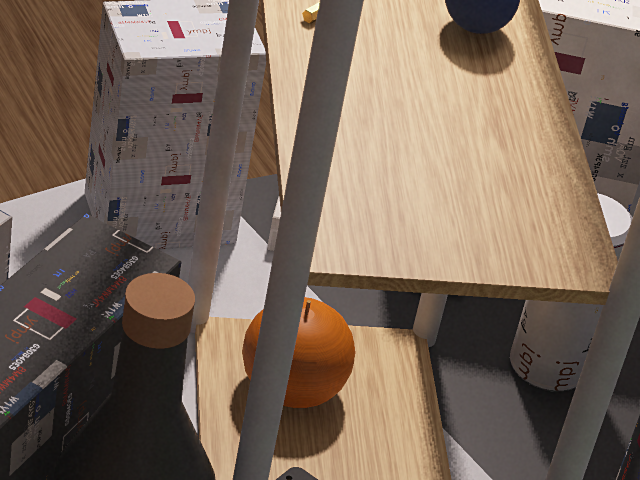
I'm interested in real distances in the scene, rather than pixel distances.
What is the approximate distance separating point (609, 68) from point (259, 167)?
5.703 feet

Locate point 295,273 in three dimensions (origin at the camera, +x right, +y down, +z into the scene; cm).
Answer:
(-1.1, 1.5, 82.2)

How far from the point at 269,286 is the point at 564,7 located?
45.5 centimetres

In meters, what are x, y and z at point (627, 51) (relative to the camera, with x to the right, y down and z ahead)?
(0.198, -0.121, 1.218)

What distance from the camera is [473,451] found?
120.1 cm

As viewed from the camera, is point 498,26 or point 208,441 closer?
point 498,26

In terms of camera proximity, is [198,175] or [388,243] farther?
[198,175]

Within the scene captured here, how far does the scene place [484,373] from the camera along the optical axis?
4.133 feet

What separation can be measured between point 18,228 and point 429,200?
485 mm

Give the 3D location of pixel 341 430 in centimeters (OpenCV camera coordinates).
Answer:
(1.3, 11.9, 118.4)

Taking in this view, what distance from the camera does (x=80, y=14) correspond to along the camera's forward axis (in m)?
3.194

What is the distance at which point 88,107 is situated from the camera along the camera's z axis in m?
2.995

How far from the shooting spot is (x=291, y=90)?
938 millimetres

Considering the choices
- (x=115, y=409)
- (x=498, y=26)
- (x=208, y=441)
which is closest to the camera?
(x=115, y=409)

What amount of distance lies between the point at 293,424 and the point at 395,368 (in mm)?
91

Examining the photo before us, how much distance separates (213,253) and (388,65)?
273mm

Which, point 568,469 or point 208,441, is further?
point 208,441

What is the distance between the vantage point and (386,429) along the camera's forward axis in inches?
46.87

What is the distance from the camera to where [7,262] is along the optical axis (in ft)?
3.889

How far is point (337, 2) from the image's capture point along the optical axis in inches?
28.92

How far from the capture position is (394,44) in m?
0.985

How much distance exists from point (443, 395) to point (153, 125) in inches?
10.18

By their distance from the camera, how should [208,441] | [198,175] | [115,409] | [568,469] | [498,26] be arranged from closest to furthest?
[115,409] < [568,469] < [498,26] < [208,441] < [198,175]
